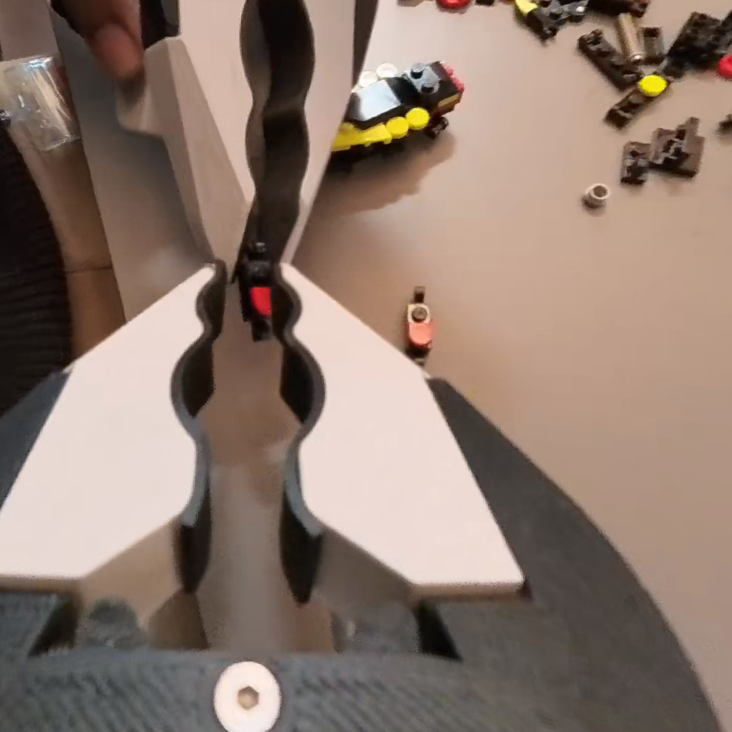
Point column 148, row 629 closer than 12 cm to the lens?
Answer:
No.
